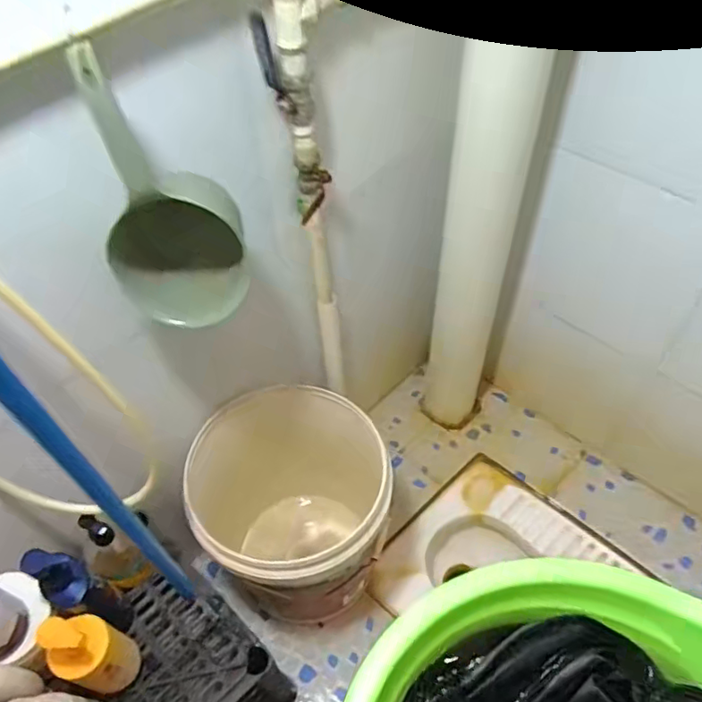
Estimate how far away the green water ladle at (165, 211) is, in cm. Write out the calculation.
Opposite edges: (89, 41), (146, 315)
Physical size ≈ 27.7 cm
Size in the image = √((146 - 89)² + (315 - 41)²) = 280 px
Focal length ≈ 580 px
Distance from the camera = focal length × physical size / size in the image = 580 × 27.7 / 280 = 57.4 cm
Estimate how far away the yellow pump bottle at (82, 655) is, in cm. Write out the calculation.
Opposite edges: (36, 631), (139, 672)
Physical size ≈ 14.2 cm
Size in the image = √((139 - 36)² + (672 - 631)²) = 111 px
Distance from the camera = focal length × physical size / size in the image = 580 × 14.2 / 111 = 74.2 cm
